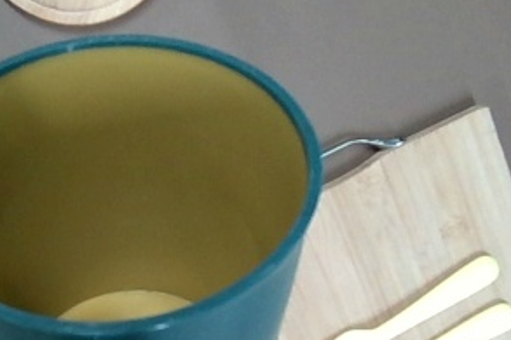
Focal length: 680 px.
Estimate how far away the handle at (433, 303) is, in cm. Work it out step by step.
Actual size ≈ 9.9 cm
Edge pixels: (382, 337), (496, 262)
Size in the image = √((496 - 382)² + (337 - 262)²) = 136 px
Depth = focal length × actual size / size in the image = 680 × 9.9 / 136 = 49.5 cm
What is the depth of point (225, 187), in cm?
16.6
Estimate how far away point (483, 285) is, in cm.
49.8
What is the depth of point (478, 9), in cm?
47.3
